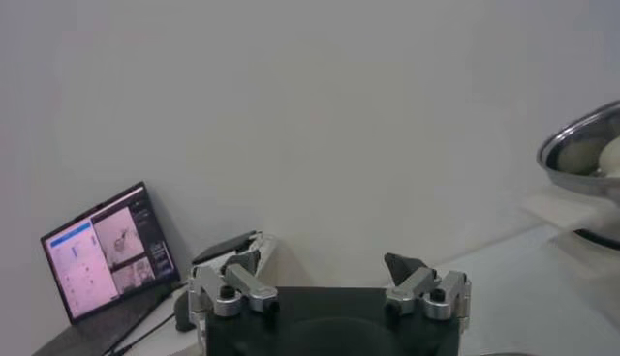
Along the camera's viewing axis, the point at x=74, y=80 is 0.741 meters out.
Relative to the camera, the point at x=170, y=250 sits at a depth of 0.751 meters.
Behind the point at x=562, y=27, at a greater camera distance, sits the point at x=184, y=44, by 0.134 meters.
The camera is separated from the point at x=240, y=74 by 0.664 meters.
The camera sees the point at x=294, y=66 at a depth of 0.640 meters.
The distance of the point at x=74, y=80 from the point at x=184, y=44 is about 0.300 meters.
A string stretched from the point at x=562, y=27 to the point at x=240, y=74 would measure 0.593 meters.
